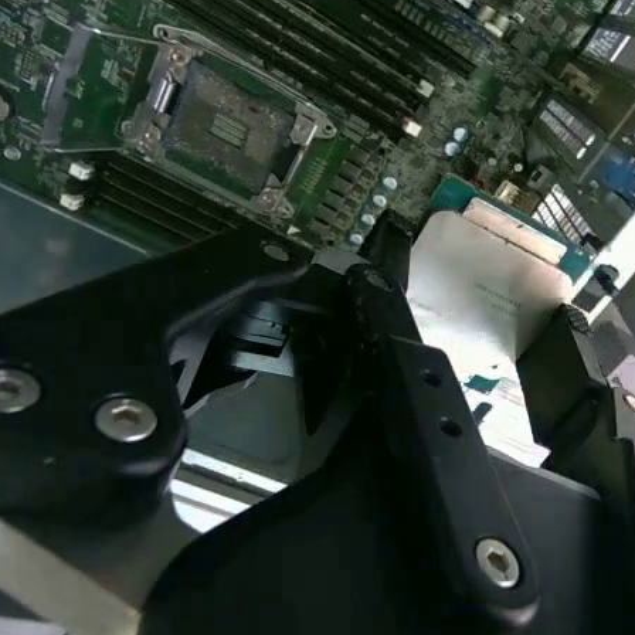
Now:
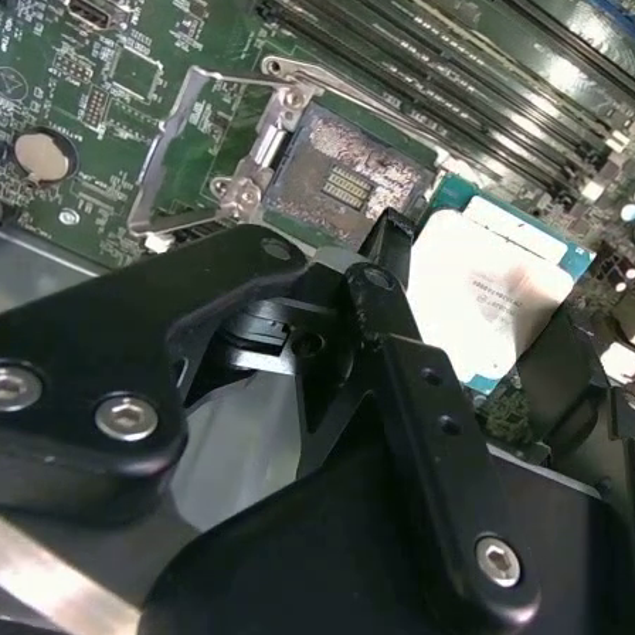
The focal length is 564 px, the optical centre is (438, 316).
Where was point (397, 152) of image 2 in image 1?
[264, 101]
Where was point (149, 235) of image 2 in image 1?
[71, 164]
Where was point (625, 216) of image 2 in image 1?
[448, 151]
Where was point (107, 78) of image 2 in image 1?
[35, 41]
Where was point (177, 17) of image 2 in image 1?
out of view
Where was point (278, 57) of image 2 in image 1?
[165, 25]
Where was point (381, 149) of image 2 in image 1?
[252, 98]
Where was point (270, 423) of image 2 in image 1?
hidden
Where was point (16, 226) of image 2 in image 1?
out of view
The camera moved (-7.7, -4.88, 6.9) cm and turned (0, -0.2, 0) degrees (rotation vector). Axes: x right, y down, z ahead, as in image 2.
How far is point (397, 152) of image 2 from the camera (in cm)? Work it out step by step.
In image 1: (264, 101)
Lens distortion: small
Without the rotation = (264, 101) rotated by (0, 0.2, 0) degrees = (266, 101)
Shift in x = 266 − 397 = -131 px
Pixels from centre = 266 − 438 = -172 px
Depth = (focal length × move right − pixels from centre × move ahead) ÷ shift = (564 × (-7.7) − (-172) × 6.9) ÷ (-131) = (-4342.8 − (-1186.8)) ÷ (-131) = -3156 ÷ (-131) = 24.1 cm
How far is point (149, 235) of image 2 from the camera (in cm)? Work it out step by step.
In image 1: (71, 164)
Lens distortion: small
Without the rotation = (71, 164) rotated by (0, 0.2, 0) degrees = (74, 164)
Shift in x = 74 − 149 = -75 px
Pixels from centre = 74 − 438 = -364 px
Depth = (focal length × move right − pixels from centre × move ahead) ÷ shift = (564 × (-7.7) − (-364) × 6.9) ÷ (-75) = (-4342.8 − (-2511.6)) ÷ (-75) = -1831.2 ÷ (-75) = 24.4 cm
